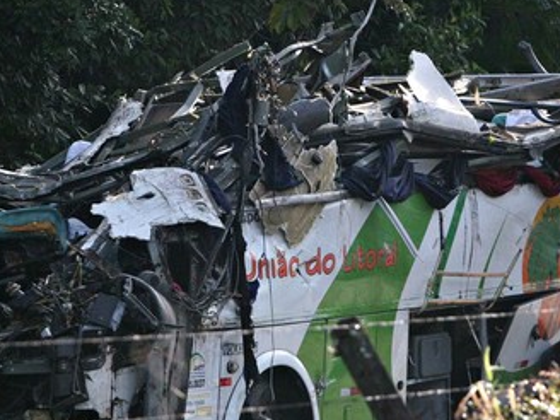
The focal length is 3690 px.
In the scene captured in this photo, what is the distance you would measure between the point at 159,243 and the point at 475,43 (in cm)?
2663

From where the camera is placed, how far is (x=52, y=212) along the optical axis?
23.4 meters

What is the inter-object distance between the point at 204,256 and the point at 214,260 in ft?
0.24

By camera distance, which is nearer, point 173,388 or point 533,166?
point 173,388

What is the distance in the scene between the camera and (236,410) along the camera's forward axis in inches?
900

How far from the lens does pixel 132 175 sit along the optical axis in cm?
2267

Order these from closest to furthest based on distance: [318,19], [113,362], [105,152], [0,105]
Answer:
1. [113,362]
2. [105,152]
3. [0,105]
4. [318,19]

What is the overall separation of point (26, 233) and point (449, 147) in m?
4.20

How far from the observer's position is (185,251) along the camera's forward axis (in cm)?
2250

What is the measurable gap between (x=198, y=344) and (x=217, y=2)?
17.4 metres

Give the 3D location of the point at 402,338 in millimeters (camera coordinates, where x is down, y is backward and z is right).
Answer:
(903, -25851, 855)

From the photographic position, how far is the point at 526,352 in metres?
27.9

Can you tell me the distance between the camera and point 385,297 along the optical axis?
2548 cm

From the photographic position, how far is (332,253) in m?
24.4

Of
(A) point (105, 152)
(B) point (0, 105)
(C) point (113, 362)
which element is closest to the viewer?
(C) point (113, 362)

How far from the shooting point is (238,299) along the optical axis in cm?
2297

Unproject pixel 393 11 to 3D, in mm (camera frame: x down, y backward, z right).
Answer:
(-2385, -44314, 1362)

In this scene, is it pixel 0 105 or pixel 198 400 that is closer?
pixel 198 400

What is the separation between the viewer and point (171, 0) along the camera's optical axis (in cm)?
3895

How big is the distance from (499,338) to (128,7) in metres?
10.5

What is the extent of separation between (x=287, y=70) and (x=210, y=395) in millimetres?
5368

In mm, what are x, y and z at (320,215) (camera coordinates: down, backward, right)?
(39, -24315, 264)

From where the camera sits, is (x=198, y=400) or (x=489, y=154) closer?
(x=198, y=400)
